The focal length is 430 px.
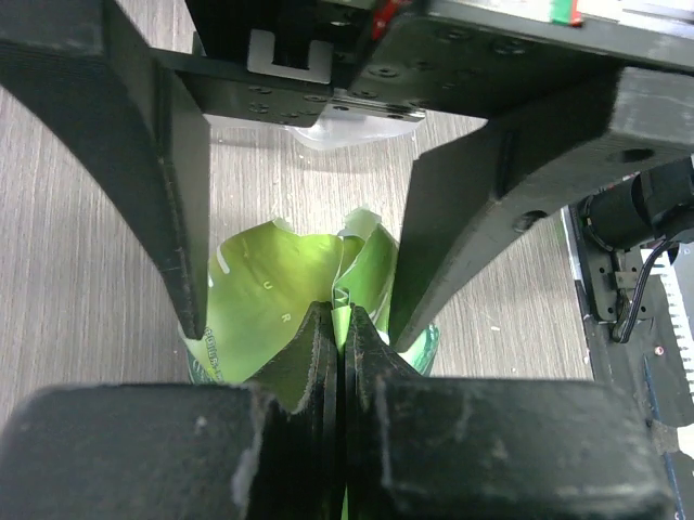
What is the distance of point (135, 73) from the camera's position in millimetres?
69

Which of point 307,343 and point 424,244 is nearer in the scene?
point 307,343

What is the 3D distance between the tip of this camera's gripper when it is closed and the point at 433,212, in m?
0.048

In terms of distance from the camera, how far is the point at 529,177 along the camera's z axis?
9.4cm

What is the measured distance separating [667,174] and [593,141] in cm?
32.7

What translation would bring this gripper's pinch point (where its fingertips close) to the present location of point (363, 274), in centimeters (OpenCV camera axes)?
(0.9, -1.4, 0.2)

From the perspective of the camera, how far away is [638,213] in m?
0.375

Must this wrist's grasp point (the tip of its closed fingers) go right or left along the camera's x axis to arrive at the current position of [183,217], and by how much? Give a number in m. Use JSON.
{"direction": "left", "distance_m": 0.038}

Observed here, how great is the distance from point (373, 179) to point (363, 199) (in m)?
0.024

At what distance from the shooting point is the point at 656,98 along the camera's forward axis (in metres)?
0.072

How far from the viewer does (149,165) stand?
0.089 meters

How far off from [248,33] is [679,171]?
34.9 cm

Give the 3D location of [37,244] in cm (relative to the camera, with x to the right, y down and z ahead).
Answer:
(-23.0, -1.3, 31.2)

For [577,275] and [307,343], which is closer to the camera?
[307,343]

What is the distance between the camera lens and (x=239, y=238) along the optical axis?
0.533 feet

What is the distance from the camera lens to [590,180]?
93mm

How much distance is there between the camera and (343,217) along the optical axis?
0.378 m

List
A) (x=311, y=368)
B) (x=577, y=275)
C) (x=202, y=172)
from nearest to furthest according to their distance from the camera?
1. (x=311, y=368)
2. (x=202, y=172)
3. (x=577, y=275)

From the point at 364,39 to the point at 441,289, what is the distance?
7.6 cm

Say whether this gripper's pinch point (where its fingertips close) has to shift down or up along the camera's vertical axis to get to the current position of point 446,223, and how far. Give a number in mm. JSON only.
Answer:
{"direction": "up", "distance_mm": 30}

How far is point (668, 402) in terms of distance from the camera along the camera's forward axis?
1.335ft

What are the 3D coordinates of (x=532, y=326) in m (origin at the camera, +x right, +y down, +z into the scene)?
(0.173, 0.060, 0.396)

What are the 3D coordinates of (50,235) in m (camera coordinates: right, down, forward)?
(-0.223, -0.020, 0.316)

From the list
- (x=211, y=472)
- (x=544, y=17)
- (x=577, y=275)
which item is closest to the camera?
(x=211, y=472)

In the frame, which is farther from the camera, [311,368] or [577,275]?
[577,275]

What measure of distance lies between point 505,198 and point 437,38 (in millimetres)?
45

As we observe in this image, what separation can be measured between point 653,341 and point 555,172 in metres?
0.432
